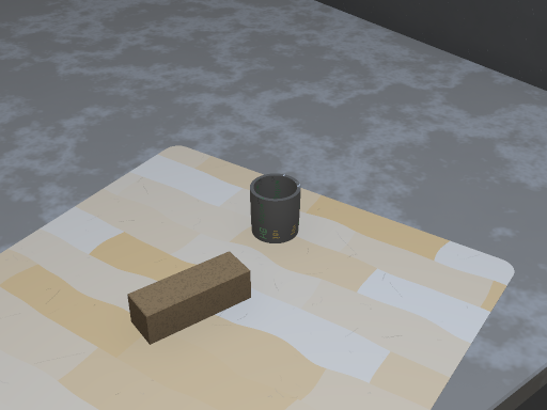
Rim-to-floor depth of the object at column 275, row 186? 0.047 m
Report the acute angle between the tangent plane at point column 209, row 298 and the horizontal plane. 90°
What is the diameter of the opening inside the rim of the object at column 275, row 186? 0.042 m
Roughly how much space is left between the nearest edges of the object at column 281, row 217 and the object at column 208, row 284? 0.062 m
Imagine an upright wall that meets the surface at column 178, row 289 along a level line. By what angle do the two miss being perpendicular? 0°
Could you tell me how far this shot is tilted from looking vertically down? 56°
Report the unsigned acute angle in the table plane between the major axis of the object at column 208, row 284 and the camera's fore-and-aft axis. 54°
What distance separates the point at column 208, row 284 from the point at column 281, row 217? 0.117 m
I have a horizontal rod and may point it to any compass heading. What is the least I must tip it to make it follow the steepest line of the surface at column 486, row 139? 0°
